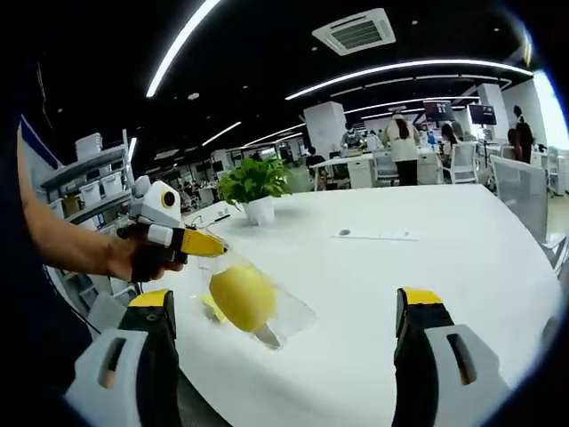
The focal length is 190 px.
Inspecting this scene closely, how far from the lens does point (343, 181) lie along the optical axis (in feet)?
14.113

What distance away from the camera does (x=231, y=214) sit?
128.1cm

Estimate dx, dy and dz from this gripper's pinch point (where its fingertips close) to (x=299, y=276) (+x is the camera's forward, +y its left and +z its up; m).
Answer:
(0.325, -0.023, -0.112)

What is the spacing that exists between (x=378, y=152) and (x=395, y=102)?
3.933 metres

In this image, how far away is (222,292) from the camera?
168mm

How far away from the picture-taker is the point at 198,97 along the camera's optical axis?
9.903ft

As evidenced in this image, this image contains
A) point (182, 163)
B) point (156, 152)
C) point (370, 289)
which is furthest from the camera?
point (182, 163)

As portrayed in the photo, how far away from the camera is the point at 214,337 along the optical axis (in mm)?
296

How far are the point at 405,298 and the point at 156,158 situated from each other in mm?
6567

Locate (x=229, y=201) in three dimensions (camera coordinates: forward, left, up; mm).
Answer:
(913, 281, 44)

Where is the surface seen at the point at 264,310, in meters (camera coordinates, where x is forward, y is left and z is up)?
(0.163, 0.021, -0.097)

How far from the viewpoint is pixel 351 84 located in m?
3.958

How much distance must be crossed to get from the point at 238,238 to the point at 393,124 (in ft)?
8.181

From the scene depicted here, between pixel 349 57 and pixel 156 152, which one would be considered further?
pixel 156 152

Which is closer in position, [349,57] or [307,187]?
[349,57]

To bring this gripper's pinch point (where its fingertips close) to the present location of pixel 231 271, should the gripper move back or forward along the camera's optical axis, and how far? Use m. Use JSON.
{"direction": "forward", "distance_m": 0.047}

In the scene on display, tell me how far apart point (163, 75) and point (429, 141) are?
5.468 m

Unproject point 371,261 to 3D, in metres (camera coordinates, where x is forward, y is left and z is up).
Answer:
(0.426, -0.216, -0.128)

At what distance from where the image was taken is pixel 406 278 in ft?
1.053

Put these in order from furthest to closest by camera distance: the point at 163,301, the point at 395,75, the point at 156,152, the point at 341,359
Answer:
the point at 156,152, the point at 395,75, the point at 341,359, the point at 163,301

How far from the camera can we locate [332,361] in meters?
0.207

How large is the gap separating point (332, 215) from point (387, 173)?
8.598 ft

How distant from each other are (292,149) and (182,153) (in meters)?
3.710

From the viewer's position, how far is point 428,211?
560mm

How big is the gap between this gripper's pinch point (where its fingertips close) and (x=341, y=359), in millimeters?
202

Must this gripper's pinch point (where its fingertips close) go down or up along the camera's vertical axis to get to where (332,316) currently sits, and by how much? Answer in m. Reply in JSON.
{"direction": "down", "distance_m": 0.142}
